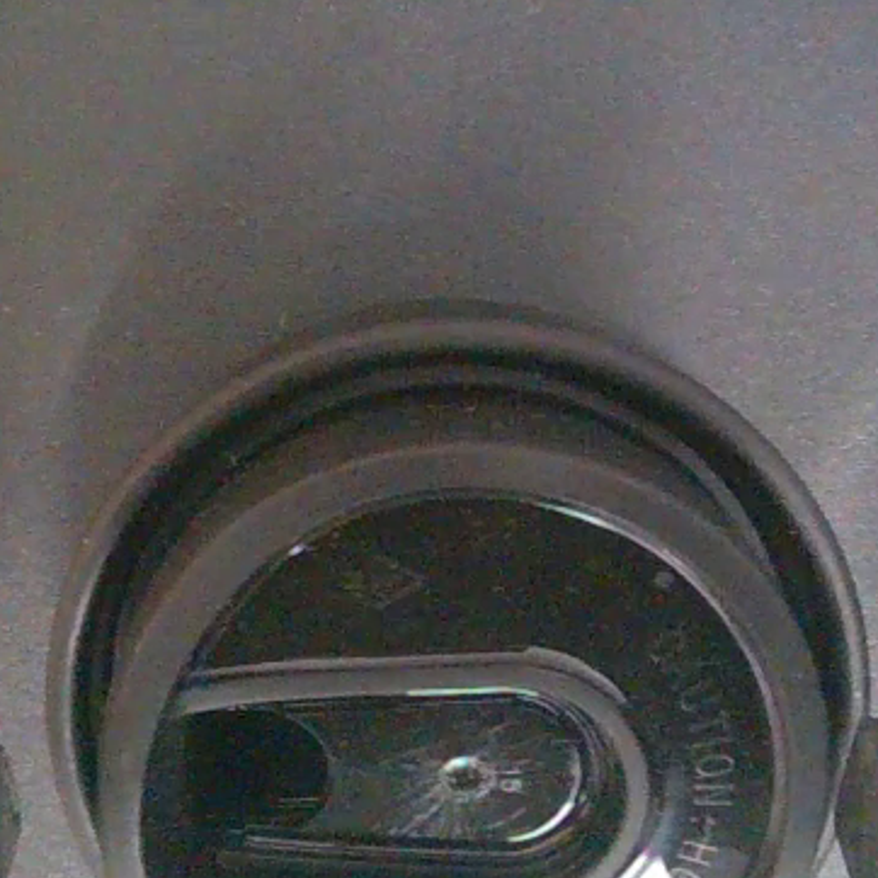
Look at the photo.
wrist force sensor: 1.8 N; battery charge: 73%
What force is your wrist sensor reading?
My wrist force sensor reads 1.8 N.

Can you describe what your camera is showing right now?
I'm looking closely at a round black plastic lid, like one for a takeaway coffee cup, with raised lettering and a rounded recess in its top. It is cut off by the bottom of the view, and behind it is a plain grey surface. Small dark shapes show at the lower left and right edges, and the picture is rather grainy.

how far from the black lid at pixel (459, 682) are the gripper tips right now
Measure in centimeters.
1.5 cm

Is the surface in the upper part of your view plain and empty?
Yes, the upper part shows only a plain grey surface.

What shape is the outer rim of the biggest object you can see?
Round, like a circle.

